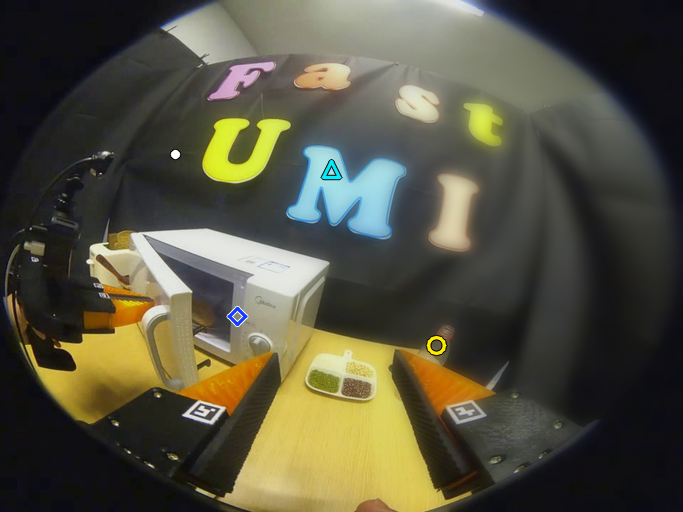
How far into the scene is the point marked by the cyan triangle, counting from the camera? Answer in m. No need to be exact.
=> roughly 0.74 m
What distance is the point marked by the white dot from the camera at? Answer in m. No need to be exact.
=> roughly 0.71 m
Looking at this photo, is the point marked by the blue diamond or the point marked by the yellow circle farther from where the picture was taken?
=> the point marked by the yellow circle
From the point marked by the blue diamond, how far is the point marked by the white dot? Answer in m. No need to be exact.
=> roughly 0.92 m
